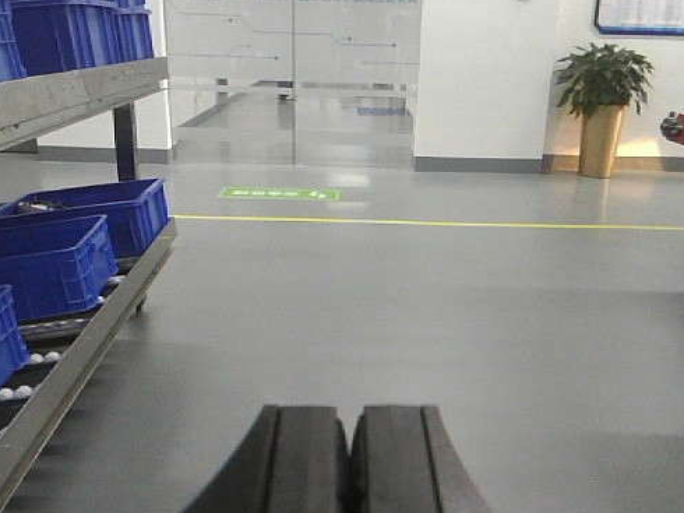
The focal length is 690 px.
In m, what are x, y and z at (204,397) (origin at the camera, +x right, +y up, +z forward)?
(-0.382, -0.394, 1.926)

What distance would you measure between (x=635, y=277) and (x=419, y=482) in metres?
3.092

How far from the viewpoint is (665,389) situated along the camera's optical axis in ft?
6.678

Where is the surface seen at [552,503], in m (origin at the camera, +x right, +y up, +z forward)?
(0.463, -0.545, 1.533)

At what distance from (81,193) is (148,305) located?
19.60 inches

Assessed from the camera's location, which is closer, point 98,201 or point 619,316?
point 98,201

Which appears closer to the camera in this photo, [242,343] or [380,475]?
[380,475]

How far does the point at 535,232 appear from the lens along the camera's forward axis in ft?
11.606

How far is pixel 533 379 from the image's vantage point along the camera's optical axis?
2.065 m

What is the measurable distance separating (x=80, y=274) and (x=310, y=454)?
5.364ft

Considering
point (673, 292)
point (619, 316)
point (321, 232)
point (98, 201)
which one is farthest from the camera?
point (321, 232)

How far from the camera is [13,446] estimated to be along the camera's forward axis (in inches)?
44.26

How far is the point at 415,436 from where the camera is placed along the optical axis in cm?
10.6

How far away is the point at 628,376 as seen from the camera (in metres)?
2.098

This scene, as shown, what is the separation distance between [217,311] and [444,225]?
1.561 meters

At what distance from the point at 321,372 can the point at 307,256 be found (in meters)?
1.108

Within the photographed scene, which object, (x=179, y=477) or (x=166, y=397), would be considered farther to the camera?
(x=166, y=397)

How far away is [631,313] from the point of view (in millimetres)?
2559

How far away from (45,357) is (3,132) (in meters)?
0.519

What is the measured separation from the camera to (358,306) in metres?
2.567

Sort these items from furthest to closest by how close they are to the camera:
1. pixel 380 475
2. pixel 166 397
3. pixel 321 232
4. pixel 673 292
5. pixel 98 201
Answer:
pixel 321 232 > pixel 673 292 > pixel 98 201 > pixel 166 397 > pixel 380 475

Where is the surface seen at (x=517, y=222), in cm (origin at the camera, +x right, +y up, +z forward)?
(94.2, 17.9, 371.1)

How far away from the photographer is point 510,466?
5.449 feet
